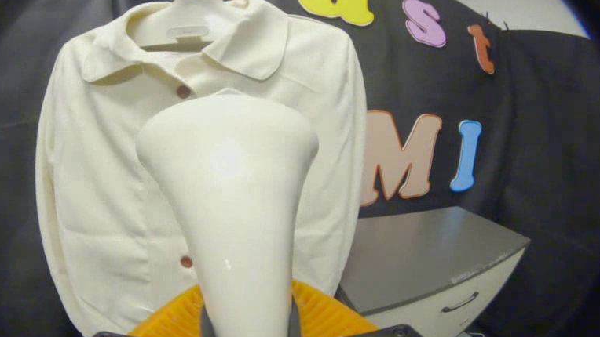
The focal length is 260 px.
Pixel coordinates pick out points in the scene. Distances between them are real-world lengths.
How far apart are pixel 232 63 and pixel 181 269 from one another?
26.5 centimetres

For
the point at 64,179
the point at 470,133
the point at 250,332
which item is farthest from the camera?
the point at 470,133

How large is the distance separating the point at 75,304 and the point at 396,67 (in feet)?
3.286

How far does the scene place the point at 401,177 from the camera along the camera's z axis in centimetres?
77.6

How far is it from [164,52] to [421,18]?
900 millimetres

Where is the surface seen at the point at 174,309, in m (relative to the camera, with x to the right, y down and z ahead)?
(-0.054, 0.074, 0.090)

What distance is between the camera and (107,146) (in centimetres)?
21.9

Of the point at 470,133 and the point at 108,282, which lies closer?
the point at 108,282

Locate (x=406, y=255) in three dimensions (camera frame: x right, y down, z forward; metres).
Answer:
(0.206, 0.182, 0.427)

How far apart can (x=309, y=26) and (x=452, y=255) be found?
516 millimetres

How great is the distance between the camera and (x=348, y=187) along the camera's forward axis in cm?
28.9

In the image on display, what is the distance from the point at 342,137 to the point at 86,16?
686mm

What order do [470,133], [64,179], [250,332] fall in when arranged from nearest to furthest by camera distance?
[250,332], [64,179], [470,133]

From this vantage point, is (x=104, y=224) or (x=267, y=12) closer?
(x=104, y=224)

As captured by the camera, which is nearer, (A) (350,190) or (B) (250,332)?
(B) (250,332)

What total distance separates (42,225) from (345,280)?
45.7cm

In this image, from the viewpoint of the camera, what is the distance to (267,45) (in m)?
0.249

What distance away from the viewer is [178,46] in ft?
0.776

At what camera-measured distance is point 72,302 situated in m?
0.222

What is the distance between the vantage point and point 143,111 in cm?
22.5

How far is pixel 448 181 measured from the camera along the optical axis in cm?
85.7

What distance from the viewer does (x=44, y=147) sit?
207mm

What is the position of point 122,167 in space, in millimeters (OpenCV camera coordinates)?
(-186, -2, 225)
